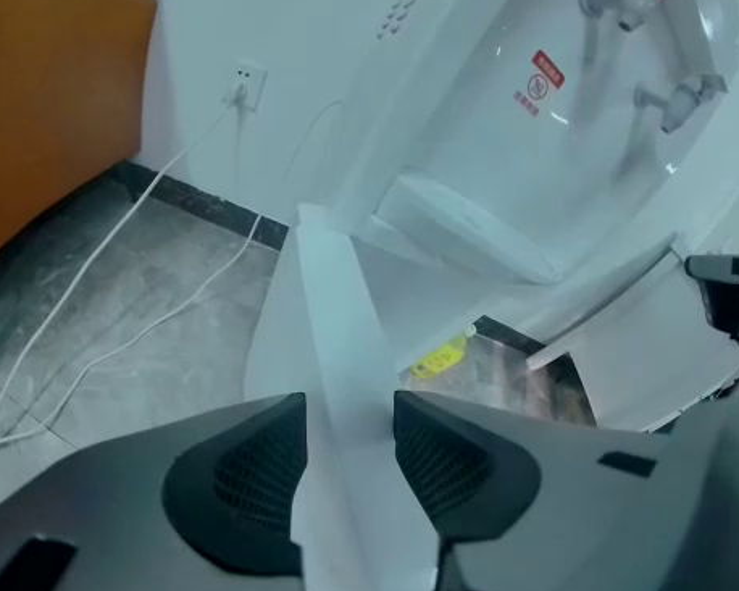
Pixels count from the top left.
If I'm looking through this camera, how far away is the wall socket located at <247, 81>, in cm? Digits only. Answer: 32.3
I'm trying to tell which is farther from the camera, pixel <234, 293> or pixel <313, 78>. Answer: pixel <234, 293>
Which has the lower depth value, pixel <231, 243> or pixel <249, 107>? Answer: pixel <249, 107>
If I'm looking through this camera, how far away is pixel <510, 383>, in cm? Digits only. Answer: 88.1
